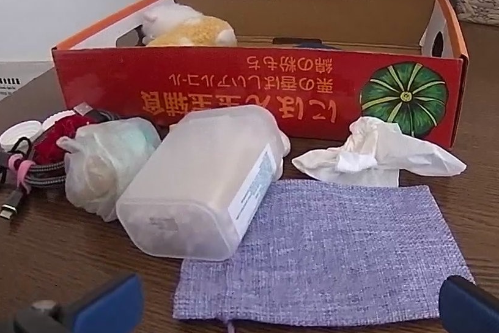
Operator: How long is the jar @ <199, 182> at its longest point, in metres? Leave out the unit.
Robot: 0.101
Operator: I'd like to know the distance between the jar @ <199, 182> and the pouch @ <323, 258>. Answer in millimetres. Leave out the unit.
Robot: 71
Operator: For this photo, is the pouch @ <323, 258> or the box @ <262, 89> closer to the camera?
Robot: pouch
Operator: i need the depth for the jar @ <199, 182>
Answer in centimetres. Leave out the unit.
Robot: 21.8
